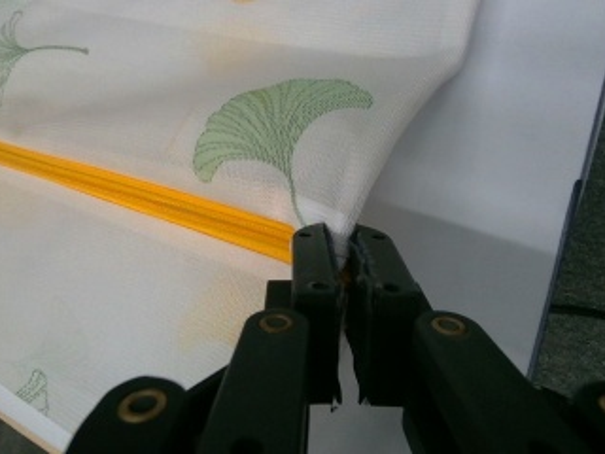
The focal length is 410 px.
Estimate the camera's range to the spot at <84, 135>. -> About 16.5 cm
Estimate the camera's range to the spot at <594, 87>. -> About 11.9 cm
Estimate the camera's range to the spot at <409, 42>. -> About 11.8 cm
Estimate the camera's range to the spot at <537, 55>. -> About 12.5 cm
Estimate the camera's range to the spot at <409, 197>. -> About 11.0 cm
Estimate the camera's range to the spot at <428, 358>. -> About 6.3 cm
